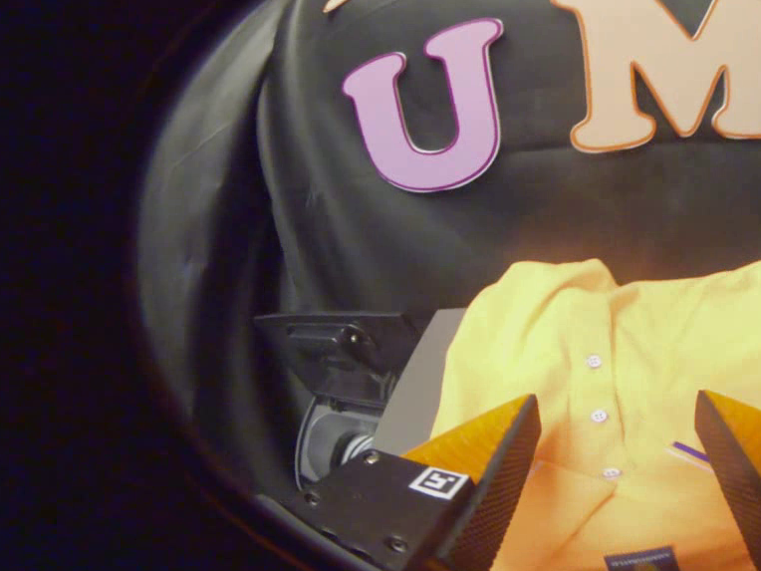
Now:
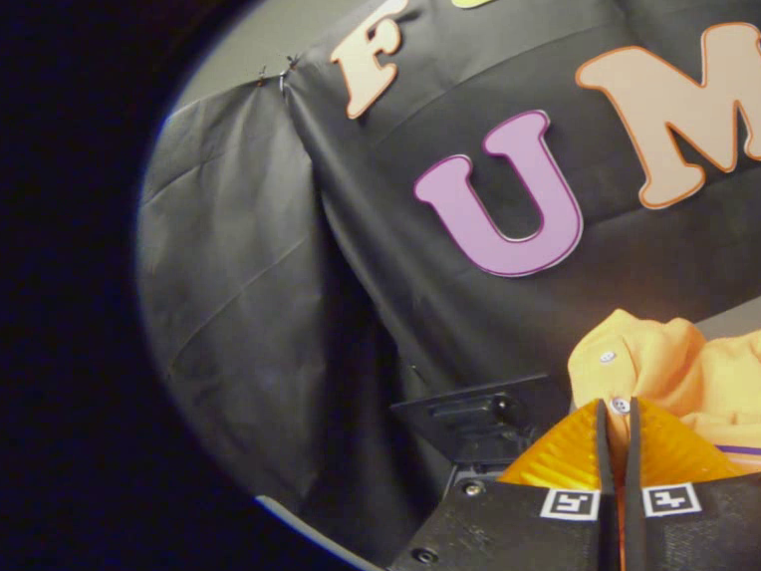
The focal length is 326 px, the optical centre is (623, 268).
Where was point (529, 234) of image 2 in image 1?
[439, 148]
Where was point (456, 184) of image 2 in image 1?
[383, 82]
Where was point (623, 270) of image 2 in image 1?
[529, 211]
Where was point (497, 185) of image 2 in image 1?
[423, 90]
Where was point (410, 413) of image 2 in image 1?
[272, 328]
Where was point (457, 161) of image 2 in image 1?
[392, 59]
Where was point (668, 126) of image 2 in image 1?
[634, 66]
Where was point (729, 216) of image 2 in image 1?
[668, 186]
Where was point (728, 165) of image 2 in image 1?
[686, 129]
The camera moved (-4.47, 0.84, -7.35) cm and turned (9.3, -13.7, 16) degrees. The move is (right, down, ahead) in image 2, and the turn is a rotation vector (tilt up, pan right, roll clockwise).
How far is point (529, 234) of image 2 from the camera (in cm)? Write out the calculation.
Match in image 1: (439, 148)
Lens distortion: too large to triangulate
Depth by eye: about 57.5 cm
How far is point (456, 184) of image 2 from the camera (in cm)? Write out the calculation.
Match in image 1: (383, 82)
Lens distortion: too large to triangulate
Depth by eye: about 53.4 cm
